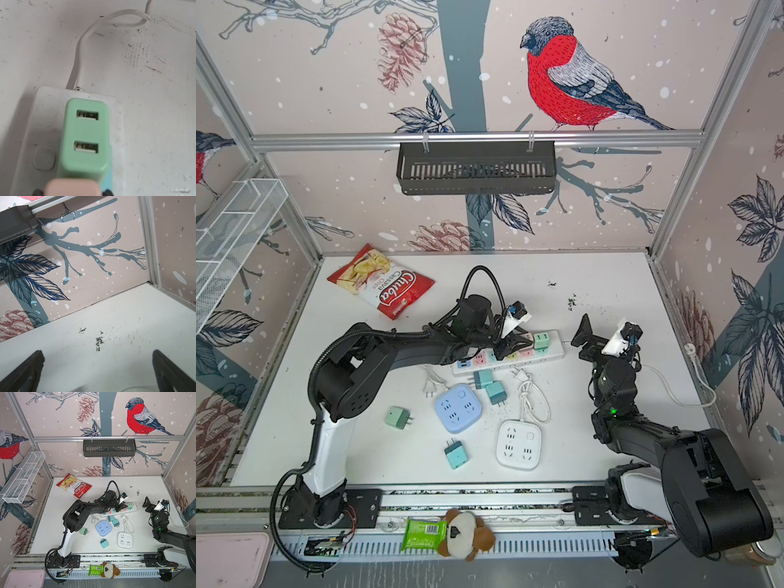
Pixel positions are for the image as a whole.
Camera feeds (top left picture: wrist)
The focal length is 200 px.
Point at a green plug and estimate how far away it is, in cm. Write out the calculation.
Position in the image: (84, 138)
Edge pixels: (61, 139), (110, 146)
Size in the image = sqrt((110 - 61)^2 + (146 - 139)^2) = 49 px
Real size ≈ 2.5 cm
Depth = focal length * real size / size in the image = 200 * 2.5 / 49 = 10.2 cm
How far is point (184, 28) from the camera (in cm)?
30.1
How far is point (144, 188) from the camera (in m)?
0.17
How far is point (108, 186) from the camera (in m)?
0.13
